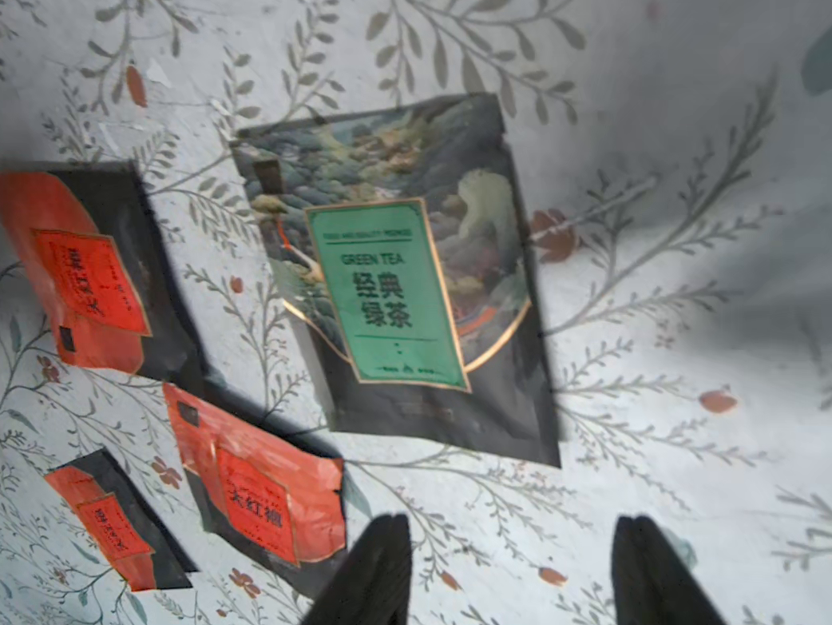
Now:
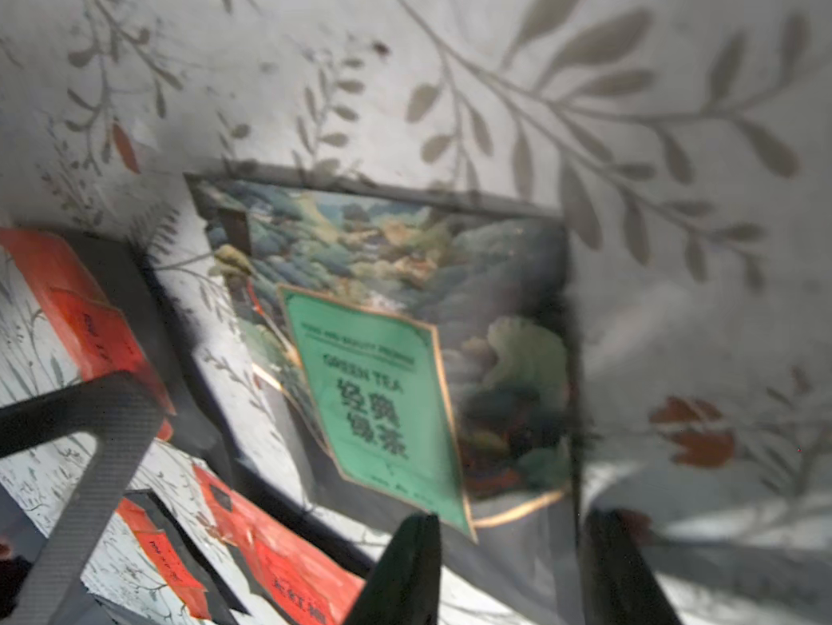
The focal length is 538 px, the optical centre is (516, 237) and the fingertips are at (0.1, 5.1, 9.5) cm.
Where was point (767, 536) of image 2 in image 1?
[599, 305]
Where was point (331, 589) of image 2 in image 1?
[289, 476]
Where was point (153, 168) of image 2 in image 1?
[160, 100]
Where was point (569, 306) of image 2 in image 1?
[509, 150]
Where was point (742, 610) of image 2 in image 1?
[593, 374]
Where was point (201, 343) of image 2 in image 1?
[183, 259]
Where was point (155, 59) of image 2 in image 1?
[176, 10]
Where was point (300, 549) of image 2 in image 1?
[263, 444]
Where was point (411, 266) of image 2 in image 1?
[402, 158]
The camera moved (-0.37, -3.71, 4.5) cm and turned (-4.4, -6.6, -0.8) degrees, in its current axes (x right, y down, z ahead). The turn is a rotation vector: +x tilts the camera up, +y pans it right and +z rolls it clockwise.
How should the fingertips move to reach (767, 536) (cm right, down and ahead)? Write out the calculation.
In image 1: (599, 305)
Lens distortion: small
With the camera's turn undone = (599, 305) rotated by (4.4, 6.6, 0.8) degrees = (662, 266)
Shift in y = 266 - 536 = -270 px
Pixels from centre = 266 - 237 = 29 px
Depth = (focal length * move down - pixels from centre * move ahead) / shift = (538 * (-3.71) - 29 * 4.5) / (-270) = (-1995.98 - 130.5) / (-270) = -2126.48 / (-270) = 7.9 cm
Right of the camera: about 3.7 cm
Down from the camera: about 4.1 cm
Offset = (right, down, depth) - fingertips = (3.7, 4.1, 7.9) - (0.1, 5.1, 9.5) = (3.6, -1.0, -1.6) cm
If I closed now, would that point be between the fingertips? maybe
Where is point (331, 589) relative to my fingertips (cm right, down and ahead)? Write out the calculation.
In image 1: (289, 476)
Lens distortion: small
With the camera's turn undone = (289, 476) rotated by (4.4, 6.6, 0.8) degrees = (362, 417)
Shift in y = 417 - 589 = -172 px
Pixels from centre = 417 - 237 = 180 px
Depth = (focal length * move down - pixels from centre * move ahead) / shift = (538 * (-3.71) - 180 * 4.5) / (-172) = (-1995.98 - 810) / (-172) = -2805.98 / (-172) = 16.3 cm
Right of the camera: about -5.6 cm
Down from the camera: about 9.9 cm
Offset = (right, down, depth) - fingertips = (-5.6, 9.9, 16.3) - (0.1, 5.1, 9.5) = (-5.7, 4.8, 6.8) cm
If I closed now, would that point be between the fingertips? no
